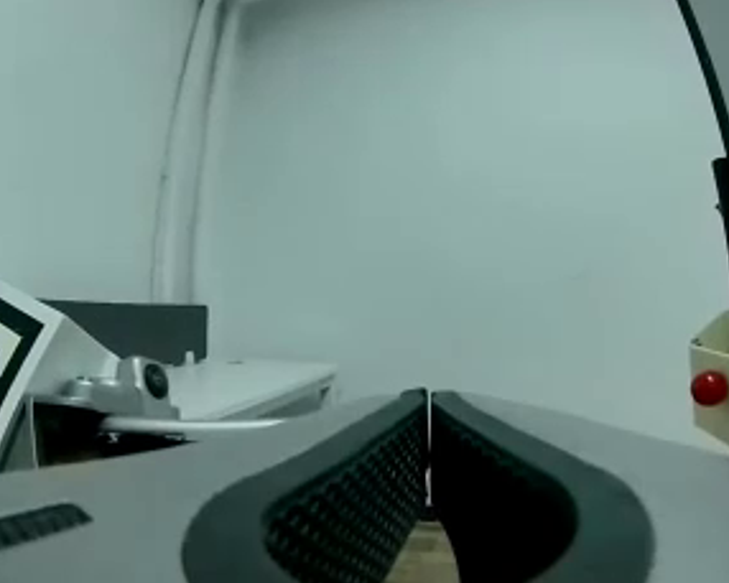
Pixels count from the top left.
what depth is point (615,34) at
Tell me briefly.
About 1.38m from the camera.
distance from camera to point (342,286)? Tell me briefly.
Point (342,286) sits about 1.88m away.
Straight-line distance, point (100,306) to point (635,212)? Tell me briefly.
Around 2.25m, point to point.
